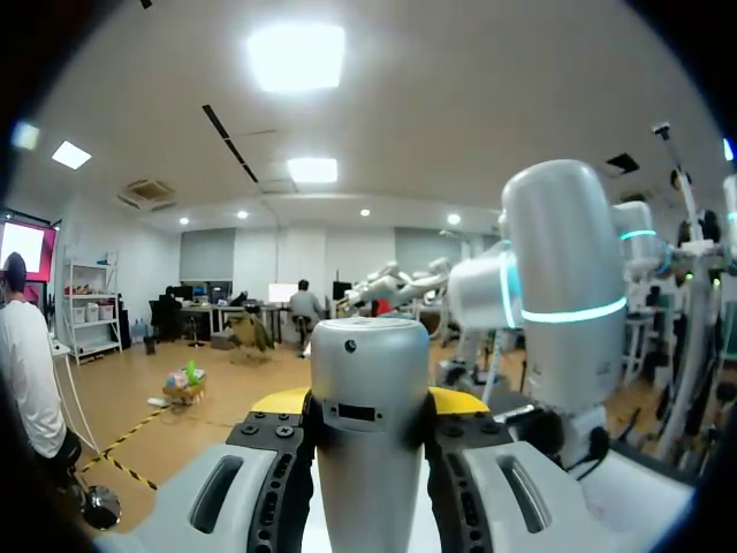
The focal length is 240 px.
Say the depth of pixel <304, 165>.
=> 8.8 ft
Distance of pixel <169, 216> from the lens?
=> 11.0 ft
Of pixel <217, 356> and pixel <329, 93>, which is a longer way from the camera?
=> pixel <217, 356>
What distance is pixel <204, 125> from the camera at?
=> 4.9 ft
How distant is pixel <169, 216> from pixel <217, 356>?
=> 9.5 ft
